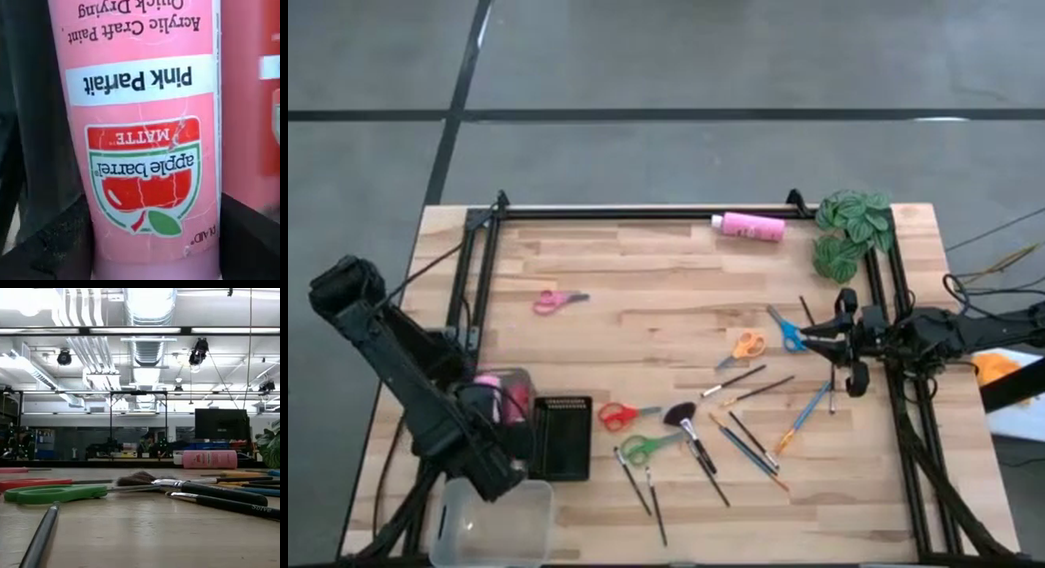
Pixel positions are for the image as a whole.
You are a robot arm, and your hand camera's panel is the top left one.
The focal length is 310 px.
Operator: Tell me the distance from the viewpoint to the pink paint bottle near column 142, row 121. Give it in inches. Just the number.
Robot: 2.8
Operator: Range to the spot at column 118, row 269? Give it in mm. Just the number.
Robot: 82
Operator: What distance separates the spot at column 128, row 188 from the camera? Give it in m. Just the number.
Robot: 0.075
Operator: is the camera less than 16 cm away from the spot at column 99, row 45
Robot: Yes.
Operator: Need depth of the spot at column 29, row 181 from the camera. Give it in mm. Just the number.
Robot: 148
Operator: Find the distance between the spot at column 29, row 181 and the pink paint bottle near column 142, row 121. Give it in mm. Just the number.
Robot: 98
